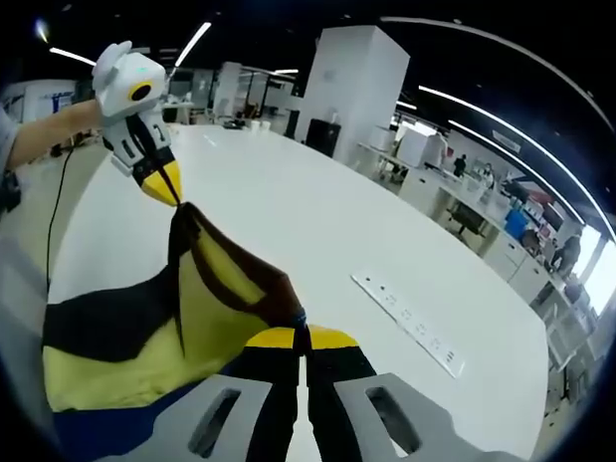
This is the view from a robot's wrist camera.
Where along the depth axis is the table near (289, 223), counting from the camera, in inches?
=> It's roughly 19.4 in from the lens.
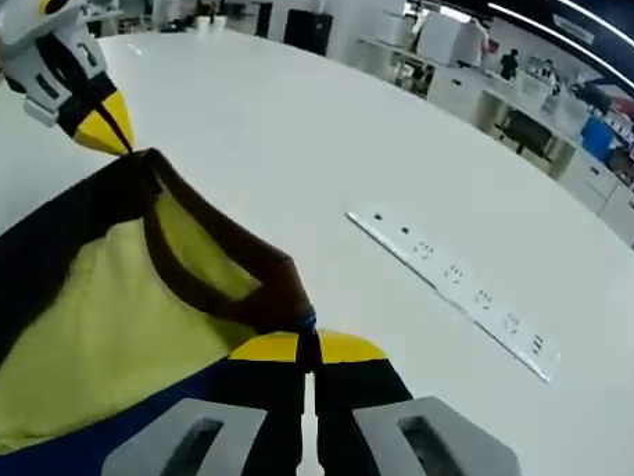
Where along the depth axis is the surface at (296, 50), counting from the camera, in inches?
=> It's roughly 37.9 in from the lens.
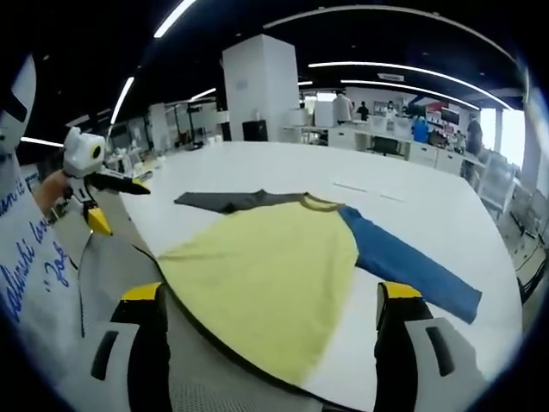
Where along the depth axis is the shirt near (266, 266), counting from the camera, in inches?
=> It's roughly 12.7 in from the lens.
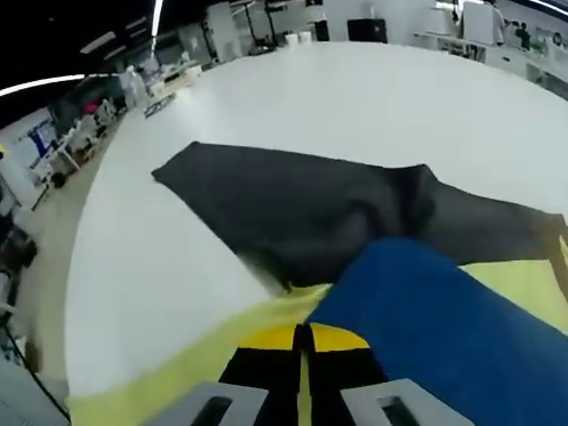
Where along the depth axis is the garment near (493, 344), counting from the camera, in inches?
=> It's roughly 3.0 in from the lens.
